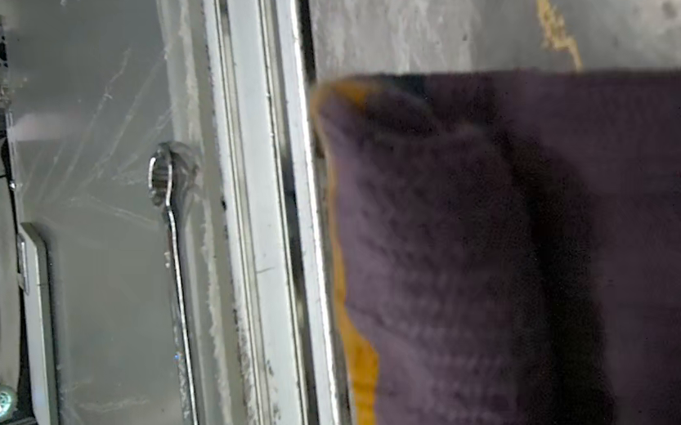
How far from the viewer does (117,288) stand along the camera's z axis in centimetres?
30.9

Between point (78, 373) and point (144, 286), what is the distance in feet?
0.616

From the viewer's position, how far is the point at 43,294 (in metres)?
0.485

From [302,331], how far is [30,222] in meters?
0.444

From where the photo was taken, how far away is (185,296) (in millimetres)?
205

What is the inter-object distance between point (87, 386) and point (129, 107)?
8.37 inches

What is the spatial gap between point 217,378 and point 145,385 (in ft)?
0.312

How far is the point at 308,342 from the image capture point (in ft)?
0.524

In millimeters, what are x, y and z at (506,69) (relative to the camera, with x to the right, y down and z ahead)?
(28, -23, 89)

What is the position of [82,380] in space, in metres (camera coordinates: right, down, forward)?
(-0.160, 0.101, 0.412)

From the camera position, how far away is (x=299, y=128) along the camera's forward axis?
148 millimetres

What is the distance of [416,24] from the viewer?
0.107 meters

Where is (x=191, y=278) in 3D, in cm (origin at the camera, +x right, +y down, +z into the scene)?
(-4.7, 2.0, 20.2)

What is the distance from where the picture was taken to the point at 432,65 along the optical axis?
4.12 inches

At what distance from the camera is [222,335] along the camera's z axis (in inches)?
7.71

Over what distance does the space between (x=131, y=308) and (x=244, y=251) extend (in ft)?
0.424

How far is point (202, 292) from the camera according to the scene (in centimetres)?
20.0
